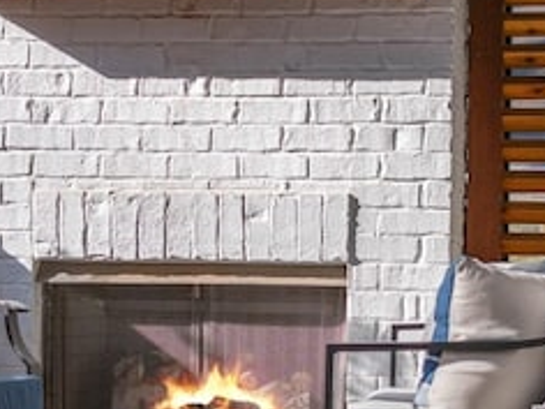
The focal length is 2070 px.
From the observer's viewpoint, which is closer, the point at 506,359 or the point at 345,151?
the point at 506,359

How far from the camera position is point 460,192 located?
244 inches

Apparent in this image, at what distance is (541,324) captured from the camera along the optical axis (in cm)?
438

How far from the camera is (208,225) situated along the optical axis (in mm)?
5999

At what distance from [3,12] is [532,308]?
2374 millimetres

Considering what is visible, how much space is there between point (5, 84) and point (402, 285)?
133 cm

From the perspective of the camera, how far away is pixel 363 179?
19.6 ft

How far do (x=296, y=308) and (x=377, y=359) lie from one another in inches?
12.3

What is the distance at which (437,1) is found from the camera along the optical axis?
5.97m

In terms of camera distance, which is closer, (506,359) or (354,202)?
(506,359)

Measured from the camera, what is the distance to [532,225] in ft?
21.1

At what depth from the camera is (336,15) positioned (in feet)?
19.8

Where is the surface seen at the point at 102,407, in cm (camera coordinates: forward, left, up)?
(615, 51, -61)

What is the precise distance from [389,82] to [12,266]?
124cm

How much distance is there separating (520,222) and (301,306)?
0.81 metres

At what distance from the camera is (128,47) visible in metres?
6.11

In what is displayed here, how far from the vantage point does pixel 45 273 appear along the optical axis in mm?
6143

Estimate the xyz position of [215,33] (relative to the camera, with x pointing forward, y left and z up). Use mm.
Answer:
(6069, 166, 499)

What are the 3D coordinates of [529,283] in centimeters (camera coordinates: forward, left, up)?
(444, -55, -17)

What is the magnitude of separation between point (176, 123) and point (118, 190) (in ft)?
0.85
